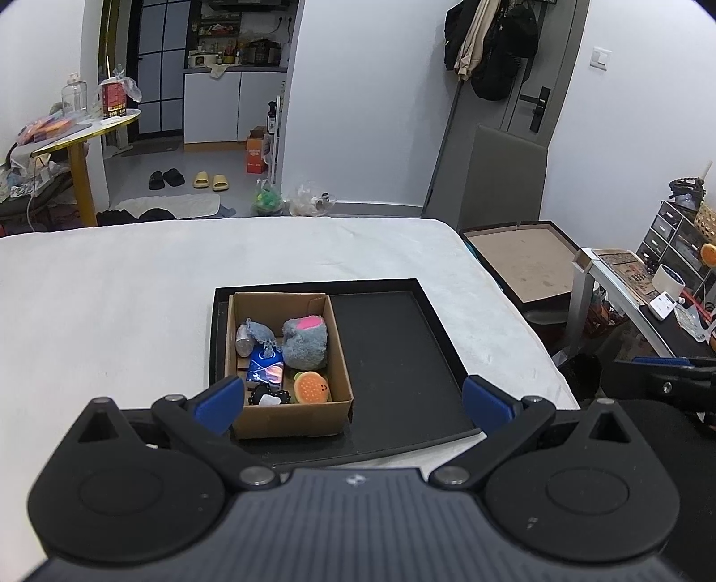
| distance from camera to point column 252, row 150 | 7.1 feet. |
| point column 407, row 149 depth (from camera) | 6.0 feet. |
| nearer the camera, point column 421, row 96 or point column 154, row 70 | Point column 421, row 96. |
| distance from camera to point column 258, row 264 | 2.5 feet. |
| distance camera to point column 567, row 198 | 3.4 feet. |
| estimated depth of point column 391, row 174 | 6.3 feet. |
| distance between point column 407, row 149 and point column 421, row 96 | 1.1 feet. |
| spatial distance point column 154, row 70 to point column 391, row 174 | 8.6 feet. |
